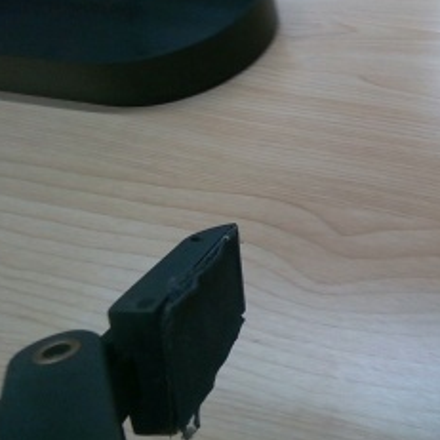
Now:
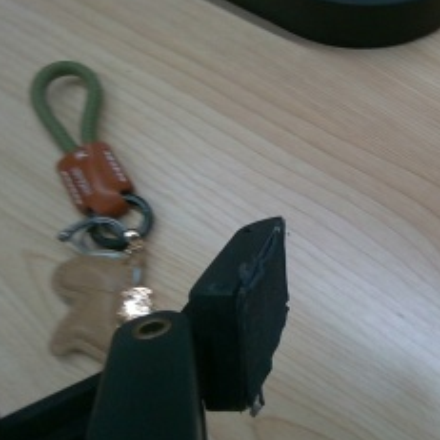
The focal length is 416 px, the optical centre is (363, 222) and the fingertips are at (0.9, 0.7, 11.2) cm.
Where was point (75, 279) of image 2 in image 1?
out of view
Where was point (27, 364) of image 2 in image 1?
out of view
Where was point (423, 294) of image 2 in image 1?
[277, 310]
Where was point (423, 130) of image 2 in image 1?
[254, 152]
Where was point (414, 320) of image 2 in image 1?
[272, 341]
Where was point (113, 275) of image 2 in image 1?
out of view
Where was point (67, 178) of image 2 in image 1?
out of view
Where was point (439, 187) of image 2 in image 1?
[277, 200]
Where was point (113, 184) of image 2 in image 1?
out of view
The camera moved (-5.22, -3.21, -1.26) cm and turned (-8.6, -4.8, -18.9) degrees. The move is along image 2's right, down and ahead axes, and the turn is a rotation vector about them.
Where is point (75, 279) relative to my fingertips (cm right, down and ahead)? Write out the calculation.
Same point in image 1: out of view, so can't triangulate
Estimated depth ≈ 17.3 cm
Right of the camera = (x - centre x) · depth / focal length = (75 - 363) · 17.3 / 416 = -12.0 cm
Down from the camera = (y - centre y) · depth / focal length = (279 - 222) · 17.3 / 416 = 2.4 cm
From the fingertips = (right, down, depth) - fingertips = (-12.0, 2.4, 17.3) - (0.9, 0.7, 11.2) = (-12.9, 1.7, 6.1) cm
If I closed now, would that point be between the fingertips? no
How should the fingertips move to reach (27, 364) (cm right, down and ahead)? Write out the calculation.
Same point in image 1: out of view, so can't triangulate
Estimated depth ≈ 16.5 cm
Right of the camera ≈ -13.5 cm
Down from the camera ≈ 5.7 cm
From the fingertips = (right, down, depth) - fingertips = (-13.5, 5.7, 16.5) - (0.9, 0.7, 11.2) = (-14.4, 5.0, 5.3) cm
If I closed now, would that point be between the fingertips? no
